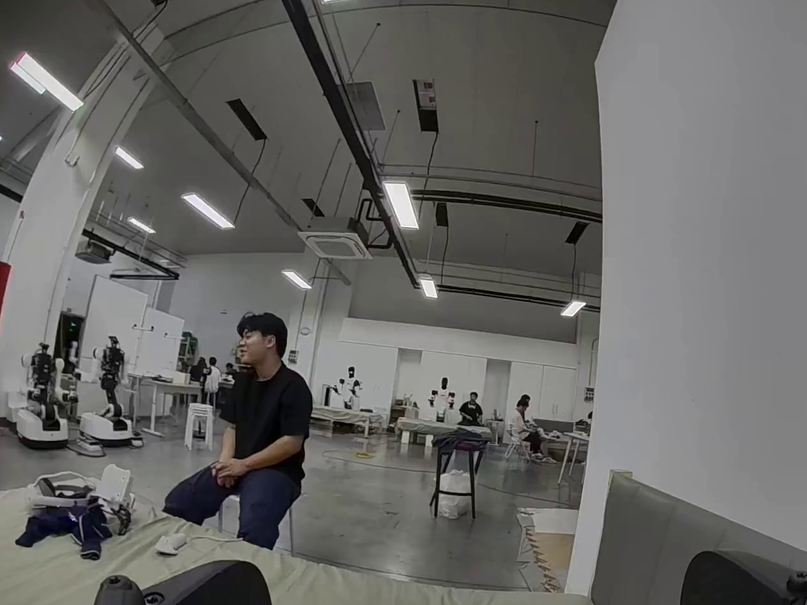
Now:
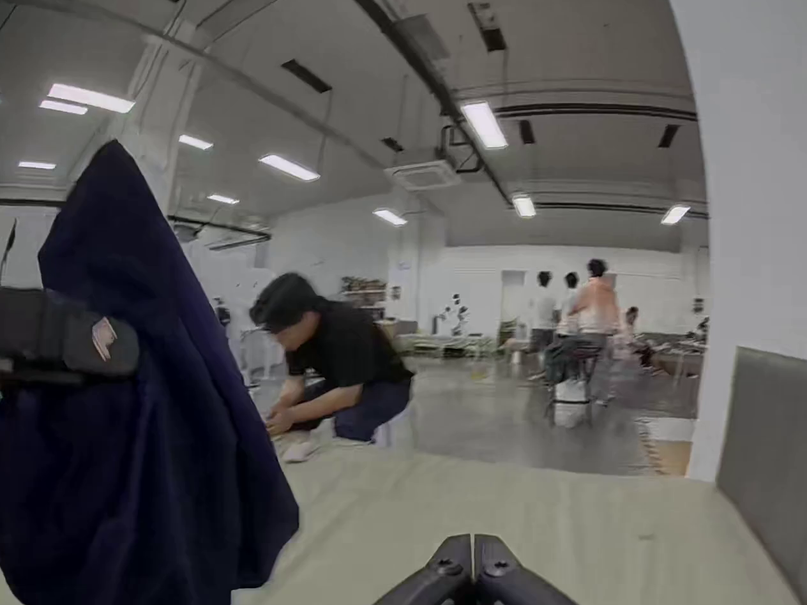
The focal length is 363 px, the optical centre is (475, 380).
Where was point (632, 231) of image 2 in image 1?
[530, 321]
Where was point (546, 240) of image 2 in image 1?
[446, 322]
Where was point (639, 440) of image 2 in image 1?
[523, 533]
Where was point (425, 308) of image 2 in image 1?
[319, 378]
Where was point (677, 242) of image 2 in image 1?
[574, 333]
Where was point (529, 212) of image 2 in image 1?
[432, 293]
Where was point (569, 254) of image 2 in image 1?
[466, 338]
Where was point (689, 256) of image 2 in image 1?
[584, 347]
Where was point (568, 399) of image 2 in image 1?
[452, 490]
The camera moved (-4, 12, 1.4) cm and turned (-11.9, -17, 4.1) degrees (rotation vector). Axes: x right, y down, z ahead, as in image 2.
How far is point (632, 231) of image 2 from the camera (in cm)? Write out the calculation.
Match in image 1: (530, 321)
Lens distortion: too large to triangulate
Depth by eye ≈ 777.6 cm
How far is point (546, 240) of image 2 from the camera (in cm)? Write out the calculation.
Match in image 1: (446, 322)
Lens distortion: too large to triangulate
Depth by eye ≈ 821.7 cm
